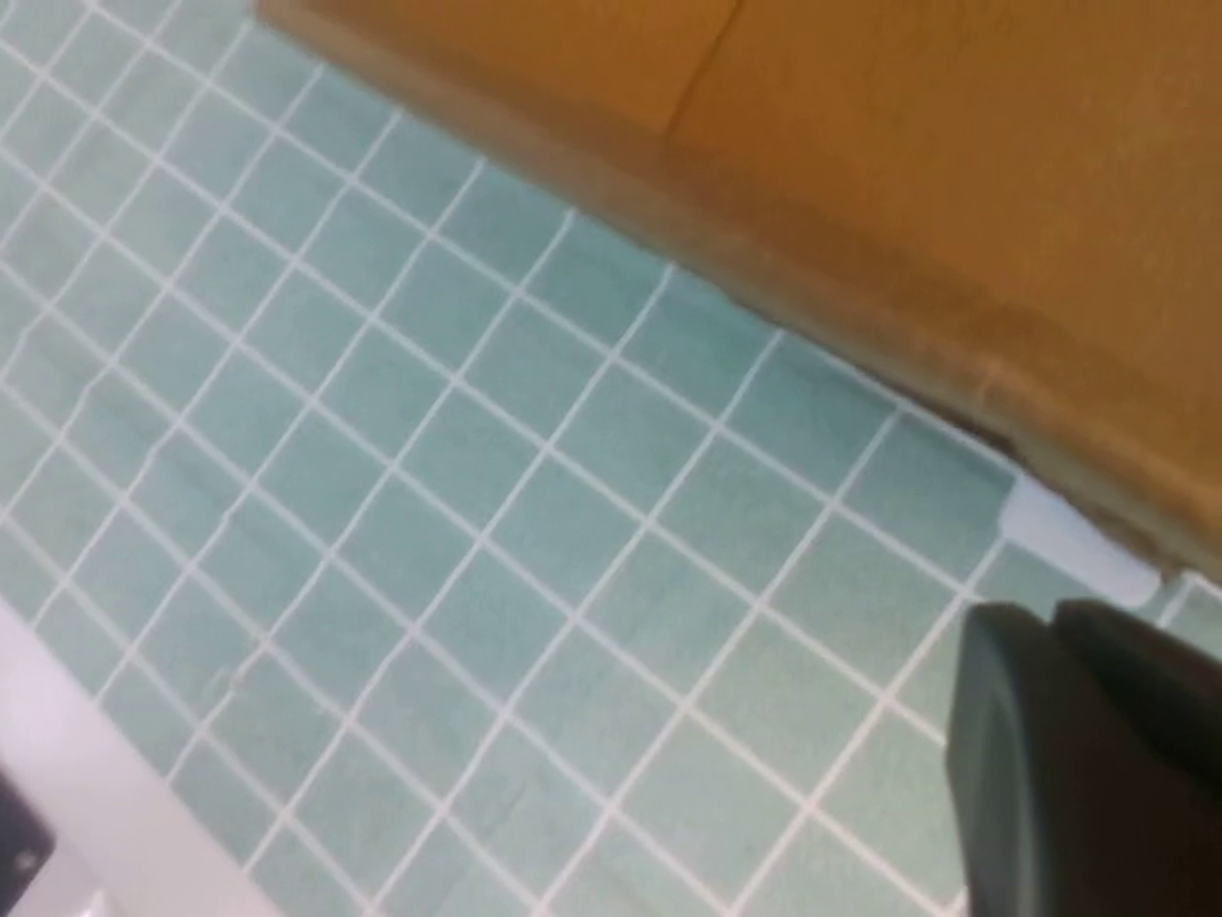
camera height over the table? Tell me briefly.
The lens's height over the table is 36.9 centimeters.
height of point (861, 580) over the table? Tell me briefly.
Measured up from the table, point (861, 580) is at 0.0 centimeters.
